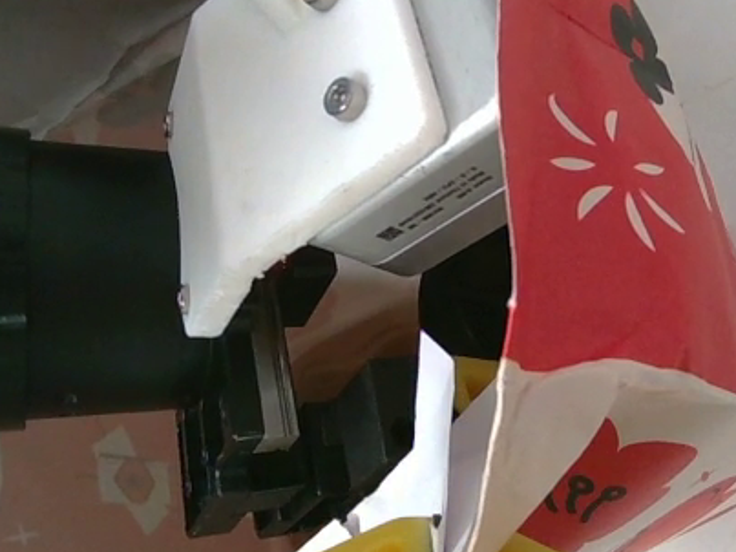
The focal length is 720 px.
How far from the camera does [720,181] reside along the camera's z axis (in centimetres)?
30.3

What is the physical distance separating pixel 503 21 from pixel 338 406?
9.0cm

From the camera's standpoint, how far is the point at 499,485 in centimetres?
7.0

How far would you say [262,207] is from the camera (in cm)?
10.5

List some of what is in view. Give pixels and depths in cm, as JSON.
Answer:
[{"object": "bag", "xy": [620, 225], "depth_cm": 8.9}]

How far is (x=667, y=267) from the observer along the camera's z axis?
96 mm

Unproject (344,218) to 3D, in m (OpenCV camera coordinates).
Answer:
(-0.003, -0.008, 0.100)

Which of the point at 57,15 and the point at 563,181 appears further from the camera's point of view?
the point at 57,15

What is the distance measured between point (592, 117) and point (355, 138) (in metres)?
0.03

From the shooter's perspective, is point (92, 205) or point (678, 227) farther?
point (92, 205)

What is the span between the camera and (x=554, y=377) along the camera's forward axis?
72mm

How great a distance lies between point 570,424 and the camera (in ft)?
0.25

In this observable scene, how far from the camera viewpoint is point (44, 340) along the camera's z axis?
132 mm

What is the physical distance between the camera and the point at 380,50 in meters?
0.09

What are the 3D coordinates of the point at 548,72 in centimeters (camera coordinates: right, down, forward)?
(2.2, -2.5, 8.6)

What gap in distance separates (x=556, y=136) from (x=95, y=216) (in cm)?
8.8

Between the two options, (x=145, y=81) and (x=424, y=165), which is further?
(x=145, y=81)
